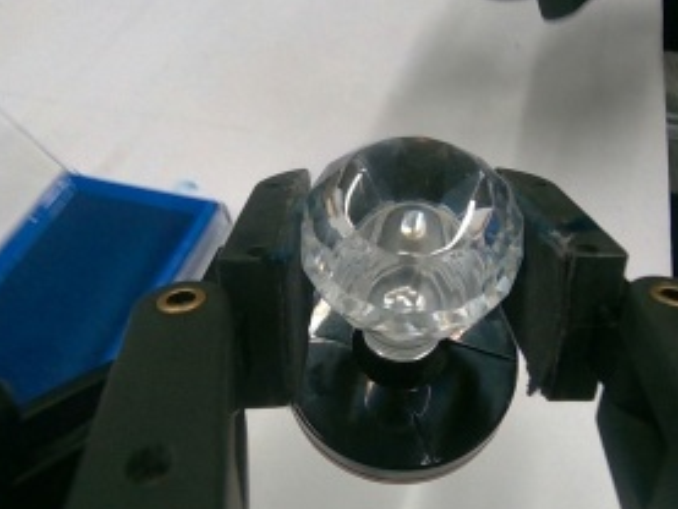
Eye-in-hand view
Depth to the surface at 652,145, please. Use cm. 25.3 centimetres.
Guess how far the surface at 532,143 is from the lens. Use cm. 26.3 centimetres.
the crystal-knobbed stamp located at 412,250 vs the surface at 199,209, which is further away The surface at 199,209.
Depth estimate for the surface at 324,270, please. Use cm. 8.6 centimetres.
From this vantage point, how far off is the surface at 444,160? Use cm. 9.3 centimetres.
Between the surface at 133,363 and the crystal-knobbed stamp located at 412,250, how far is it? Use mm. 43 millimetres.
